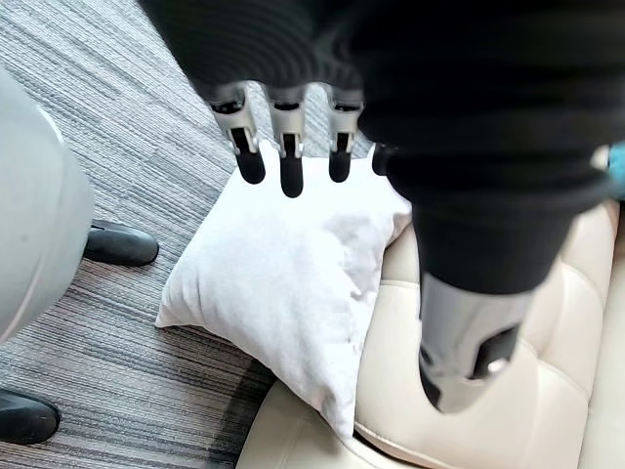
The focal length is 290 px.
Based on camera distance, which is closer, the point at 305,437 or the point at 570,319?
the point at 305,437

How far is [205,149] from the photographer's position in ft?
1.99

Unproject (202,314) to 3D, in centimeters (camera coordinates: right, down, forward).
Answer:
(-18.5, 11.5, 46.2)

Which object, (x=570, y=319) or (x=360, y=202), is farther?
(x=570, y=319)

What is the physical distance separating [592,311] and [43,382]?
1.03 meters

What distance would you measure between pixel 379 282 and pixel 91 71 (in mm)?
607

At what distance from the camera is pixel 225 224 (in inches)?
19.29

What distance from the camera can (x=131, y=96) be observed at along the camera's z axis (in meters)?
0.55

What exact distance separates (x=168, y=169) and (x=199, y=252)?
0.653 ft

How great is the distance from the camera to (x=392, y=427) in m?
0.36

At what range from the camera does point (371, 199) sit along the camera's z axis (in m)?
0.43

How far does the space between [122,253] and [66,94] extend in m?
0.28

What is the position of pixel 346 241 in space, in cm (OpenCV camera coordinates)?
(3.5, 0.2, 41.3)

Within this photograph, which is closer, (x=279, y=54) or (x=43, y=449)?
(x=279, y=54)

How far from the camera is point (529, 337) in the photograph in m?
0.48

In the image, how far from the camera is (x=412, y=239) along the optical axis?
461 mm

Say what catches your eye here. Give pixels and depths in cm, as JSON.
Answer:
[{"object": "white cushion", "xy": [283, 283], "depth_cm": 40.6}]

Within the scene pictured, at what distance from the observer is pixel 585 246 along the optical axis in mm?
620
